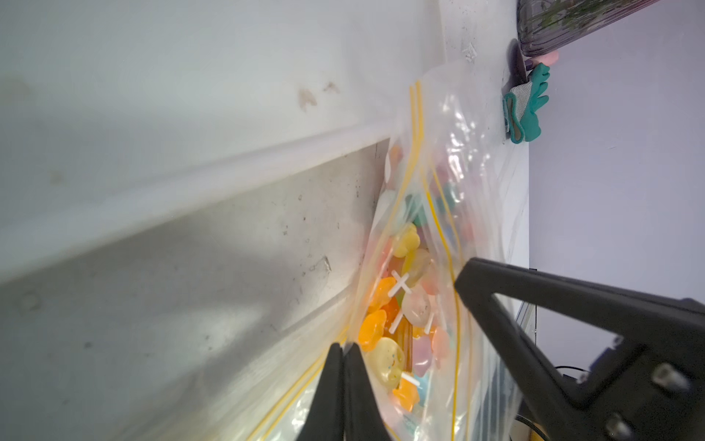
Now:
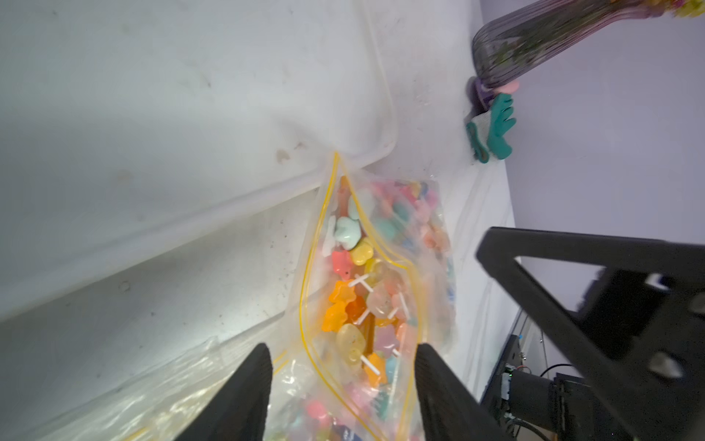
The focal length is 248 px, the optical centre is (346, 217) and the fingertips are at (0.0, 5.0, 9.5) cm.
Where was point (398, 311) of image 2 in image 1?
[435, 317]
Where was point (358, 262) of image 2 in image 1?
[398, 254]
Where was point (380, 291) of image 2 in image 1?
[419, 293]
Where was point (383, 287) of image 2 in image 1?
[421, 288]
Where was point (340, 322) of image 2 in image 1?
[378, 335]
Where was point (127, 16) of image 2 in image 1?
out of view
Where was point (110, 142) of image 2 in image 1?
out of view
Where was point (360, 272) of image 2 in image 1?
[398, 268]
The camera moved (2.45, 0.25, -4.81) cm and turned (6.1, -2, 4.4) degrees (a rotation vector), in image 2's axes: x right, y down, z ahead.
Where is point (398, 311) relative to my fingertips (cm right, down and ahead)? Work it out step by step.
Match in image 1: (435, 317)
Lens distortion: small
Without the rotation = (435, 317) rotated by (-6.1, 2, -4.4) degrees = (459, 343)
Shift in x = 459 - 398 = 61 px
Pixels from centre = 459 - 346 = 113 px
Depth = (focal length × move right - pixels from centre × move ahead) / shift = (248 × 2.45 - 113 × (-4.81)) / 61 = (607.6 - (-543.53)) / 61 = 1151.13 / 61 = 18.9 cm
Right of the camera ≈ 4.0 cm
Down from the camera ≈ 6.7 cm
From the fingertips = (right, down, depth) - fingertips = (4.0, 6.7, 18.9) - (0.0, 5.0, 9.5) = (4.0, 1.7, 9.4) cm
If I closed now, would that point be between the fingertips? no
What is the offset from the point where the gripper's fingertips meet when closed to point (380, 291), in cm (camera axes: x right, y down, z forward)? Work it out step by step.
Match in image 1: (419, 293)
Lens distortion: small
Without the rotation = (419, 293) rotated by (-6.1, 2, -4.4) degrees = (439, 317)
Shift in x = 439 - 380 = 59 px
Pixels from centre = 439 - 346 = 93 px
Depth = (focal length × move right - pixels from centre × move ahead) / shift = (248 × 2.45 - 93 × (-4.81)) / 59 = (607.6 - (-447.33)) / 59 = 1054.93 / 59 = 17.9 cm
Right of the camera ≈ 2.5 cm
Down from the camera ≈ 5.0 cm
From the fingertips = (right, down, depth) - fingertips = (2.5, 5.0, 17.9) - (0.0, 5.0, 9.5) = (2.5, 0.0, 8.4) cm
If I closed now, would that point be between the fingertips? no
